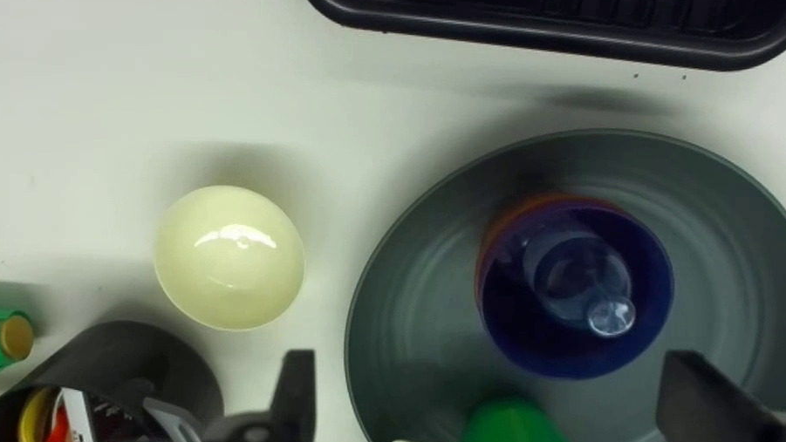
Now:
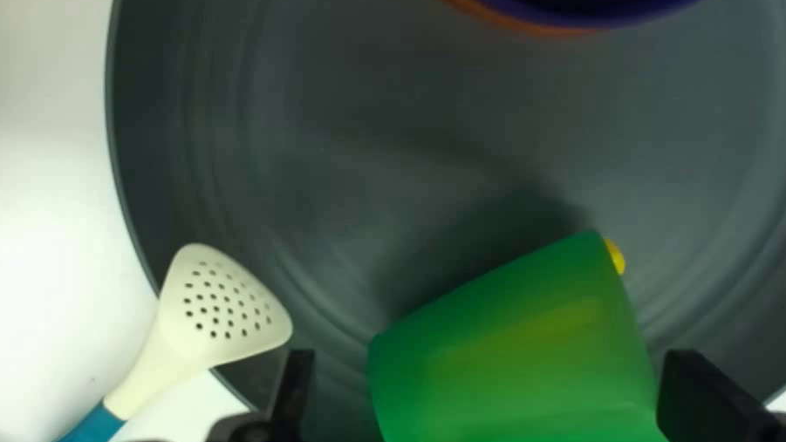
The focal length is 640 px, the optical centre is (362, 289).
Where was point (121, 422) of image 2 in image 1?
out of view
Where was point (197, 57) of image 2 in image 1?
[380, 325]
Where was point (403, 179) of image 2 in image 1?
[501, 364]
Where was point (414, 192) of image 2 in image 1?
[508, 370]
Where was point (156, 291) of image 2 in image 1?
out of view
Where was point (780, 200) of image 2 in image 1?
[737, 350]
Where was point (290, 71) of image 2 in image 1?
[430, 320]
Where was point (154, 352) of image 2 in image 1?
out of view
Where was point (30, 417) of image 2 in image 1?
out of view
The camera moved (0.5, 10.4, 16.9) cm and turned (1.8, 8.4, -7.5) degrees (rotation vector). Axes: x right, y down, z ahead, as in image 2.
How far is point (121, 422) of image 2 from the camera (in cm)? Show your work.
Match in image 1: out of view, so can't triangulate
Depth ≈ 22.9 cm
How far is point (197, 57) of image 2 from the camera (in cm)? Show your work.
Match in image 1: (380, 325)
Lens distortion: small
With the camera's turn undone = (380, 325) rotated by (-1.8, -8.4, 7.5) degrees = (280, 341)
Disparity in y = 341 − 57 = 284 px
Pixels from centre = 341 − 289 = 52 px
Depth = (focal length × move down − pixels from centre × move ahead) / disparity = (640 × 10.4 − 52 × 16.9) / 284 = (6656 − 878.8) / 284 = 5777.2 / 284 = 20.3 cm
